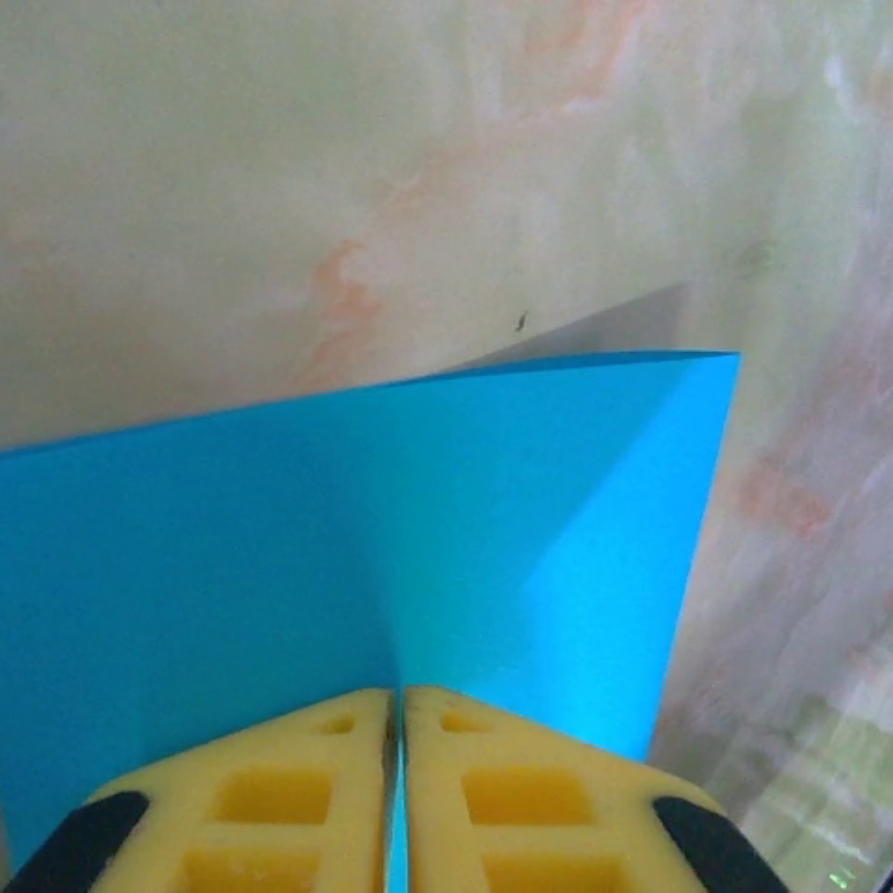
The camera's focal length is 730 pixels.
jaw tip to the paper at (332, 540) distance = 2.7 cm
